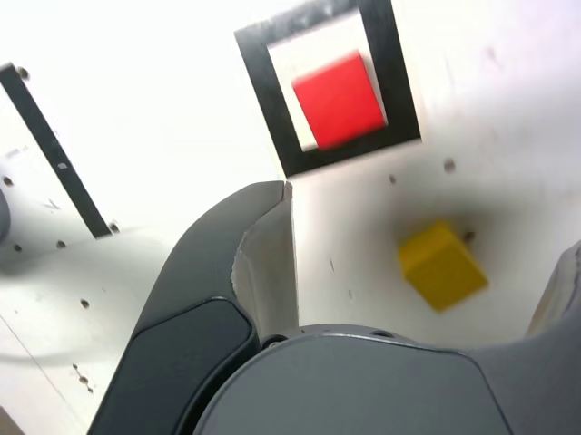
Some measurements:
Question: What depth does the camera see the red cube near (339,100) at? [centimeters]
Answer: 19.9 centimeters

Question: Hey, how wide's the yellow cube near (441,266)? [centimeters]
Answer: 4.3 centimeters

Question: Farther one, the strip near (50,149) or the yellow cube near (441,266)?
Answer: the strip

